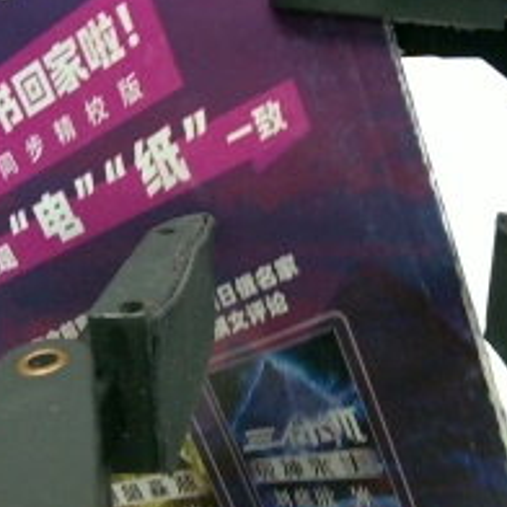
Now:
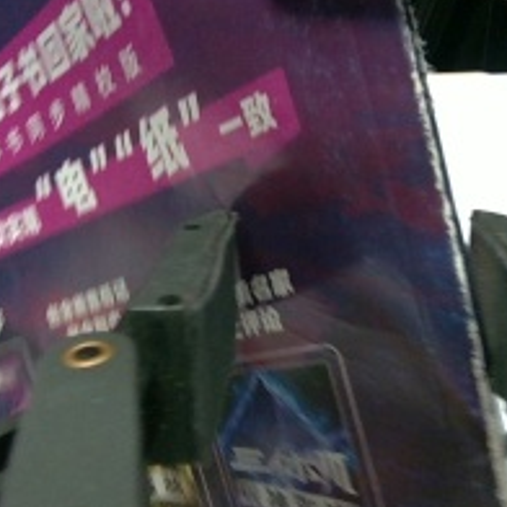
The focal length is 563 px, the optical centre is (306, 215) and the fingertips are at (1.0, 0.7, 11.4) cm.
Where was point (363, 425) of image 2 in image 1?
[370, 375]
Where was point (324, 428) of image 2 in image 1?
[334, 388]
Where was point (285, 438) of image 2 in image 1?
[296, 409]
